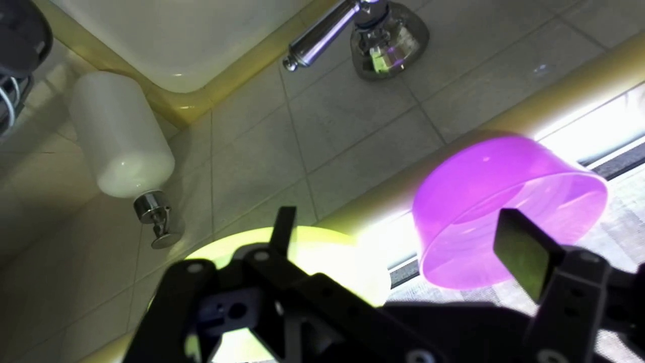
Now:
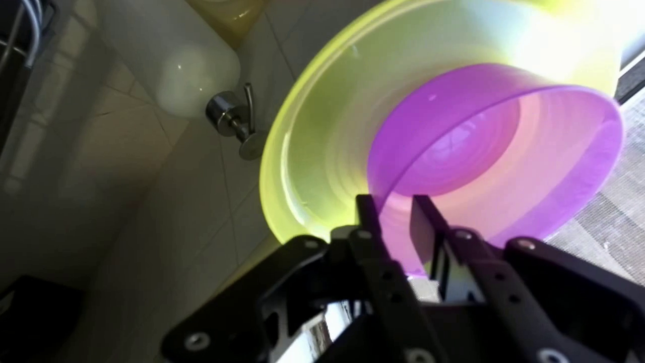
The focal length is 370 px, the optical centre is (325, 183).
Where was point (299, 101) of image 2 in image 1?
hidden
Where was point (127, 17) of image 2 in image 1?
[90, 108]
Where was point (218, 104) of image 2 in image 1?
[147, 200]
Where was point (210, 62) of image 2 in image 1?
[149, 166]
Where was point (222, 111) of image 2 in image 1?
[149, 208]
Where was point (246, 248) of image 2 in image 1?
[137, 319]
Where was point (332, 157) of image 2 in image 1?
hidden
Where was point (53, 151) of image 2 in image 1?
out of view
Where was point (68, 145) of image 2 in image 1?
[5, 170]
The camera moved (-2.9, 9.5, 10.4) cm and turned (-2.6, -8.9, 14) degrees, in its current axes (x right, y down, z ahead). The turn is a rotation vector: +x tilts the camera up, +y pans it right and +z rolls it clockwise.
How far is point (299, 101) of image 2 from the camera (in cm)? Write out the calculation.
Match in image 1: hidden, so can't triangulate
Estimated depth ≈ 15.8 cm
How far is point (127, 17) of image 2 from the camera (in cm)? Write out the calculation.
Match in image 1: (90, 108)
Lens distortion: small
Corrected for the turn = (90, 108) rotated by (2.6, 8.9, -14) degrees = (150, 146)
Parallax in y = 146 - 17 = 129 px
Pixels from centre = 146 - 183 = -37 px
Depth = (focal length · move down - pixels from centre · move ahead) / parallax = (370 · 9.5 - (-37) · 10.4) / 129 = (3515 - (-384.8)) / 129 = 3899.8 / 129 = 30.2 cm
